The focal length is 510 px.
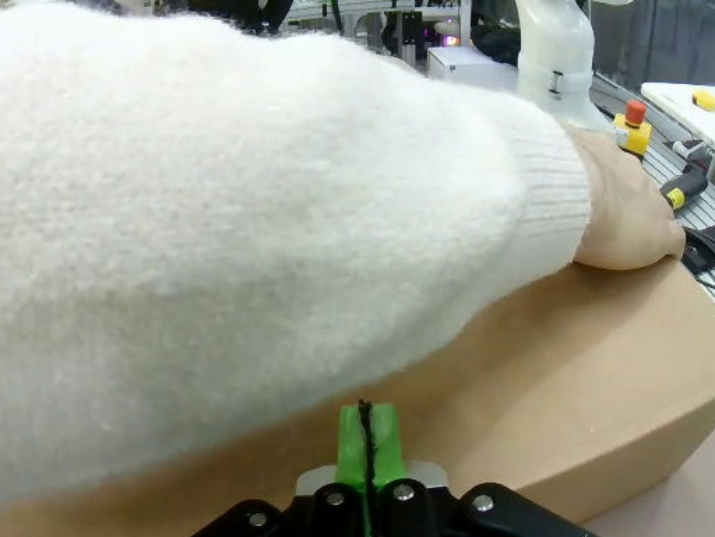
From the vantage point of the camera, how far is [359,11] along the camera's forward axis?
185.7 centimetres

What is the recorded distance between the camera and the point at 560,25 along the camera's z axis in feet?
1.954

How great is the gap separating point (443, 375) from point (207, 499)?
9.5cm

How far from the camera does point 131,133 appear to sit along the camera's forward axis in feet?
0.252

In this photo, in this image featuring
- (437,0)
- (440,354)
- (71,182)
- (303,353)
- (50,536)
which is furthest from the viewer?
(437,0)

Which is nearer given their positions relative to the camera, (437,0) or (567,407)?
(567,407)

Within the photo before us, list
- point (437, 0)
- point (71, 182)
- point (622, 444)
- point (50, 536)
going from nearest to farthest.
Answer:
point (71, 182), point (50, 536), point (622, 444), point (437, 0)

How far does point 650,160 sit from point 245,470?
904mm

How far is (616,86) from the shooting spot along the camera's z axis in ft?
10.027

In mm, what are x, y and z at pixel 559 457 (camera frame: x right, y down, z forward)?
(70, 64, 156)

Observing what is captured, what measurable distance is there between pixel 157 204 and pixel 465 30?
2471mm

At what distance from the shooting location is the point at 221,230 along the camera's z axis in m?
0.082

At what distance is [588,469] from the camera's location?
0.527ft

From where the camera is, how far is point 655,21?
263.0 cm

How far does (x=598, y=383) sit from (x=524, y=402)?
33mm

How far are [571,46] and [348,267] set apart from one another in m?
0.665

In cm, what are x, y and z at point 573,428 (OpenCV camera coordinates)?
(7.8, 5.6, 16.4)

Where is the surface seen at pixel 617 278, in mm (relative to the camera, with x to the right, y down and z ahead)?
(125, 4, 220)

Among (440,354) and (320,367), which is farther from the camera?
(440,354)

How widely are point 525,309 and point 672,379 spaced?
0.233ft

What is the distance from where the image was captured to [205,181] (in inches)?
3.20

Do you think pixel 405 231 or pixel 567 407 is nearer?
pixel 405 231

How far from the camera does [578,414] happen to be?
0.168m
